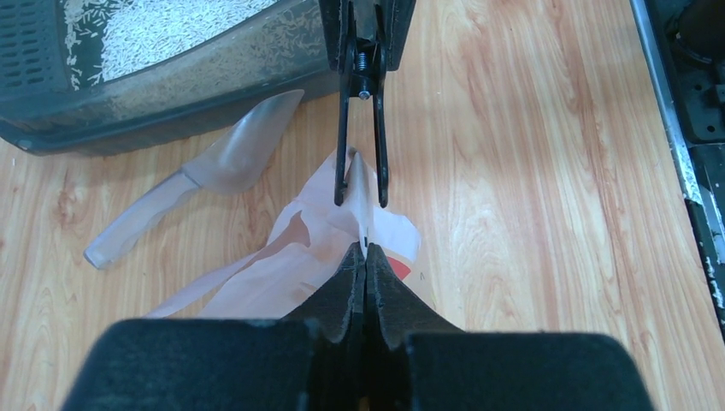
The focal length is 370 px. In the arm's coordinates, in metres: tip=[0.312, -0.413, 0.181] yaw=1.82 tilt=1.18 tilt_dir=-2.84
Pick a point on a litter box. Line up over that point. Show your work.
Litter box: at (179, 98)
Spot straight below the gripper: (389, 285)
Offset right in the picture ~ -0.157 m
Offset up in the picture ~ 0.135 m
Picture right, in the arm's axes = (cos(yaw), sin(yaw)) = (cos(1.82), sin(1.82)) = (-0.247, 0.969)
Picture up, in the arm's axes = (-sin(yaw), cos(yaw)) = (-0.969, -0.247)
Move = offset right * picture right + offset up * picture up = -0.157 * (-0.247, 0.969) + 0.135 * (-0.969, -0.247) = (-0.092, -0.185) m
Target = tip + move = (0.312, -0.413) + (-0.092, -0.185) = (0.220, -0.598) m
Length of the move = sqrt((-0.092)**2 + (-0.185)**2) = 0.207 m
Lined up already (within 0.02 m)? 0.207 >= 0.02, so no
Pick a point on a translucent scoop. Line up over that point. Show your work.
Translucent scoop: at (222, 171)
Spot straight below the gripper: (389, 285)
Offset right in the picture ~ -0.129 m
Offset up in the picture ~ 0.084 m
Picture right, in the arm's axes = (cos(yaw), sin(yaw)) = (cos(1.82), sin(1.82)) = (-0.247, 0.969)
Picture up, in the arm's axes = (-sin(yaw), cos(yaw)) = (-0.969, -0.247)
Move = offset right * picture right + offset up * picture up = -0.129 * (-0.247, 0.969) + 0.084 * (-0.969, -0.247) = (-0.050, -0.146) m
Target = tip + move = (0.312, -0.413) + (-0.050, -0.146) = (0.262, -0.559) m
Length of the move = sqrt((-0.050)**2 + (-0.146)**2) = 0.154 m
Lined up already (within 0.02 m)? 0.154 >= 0.02, so no
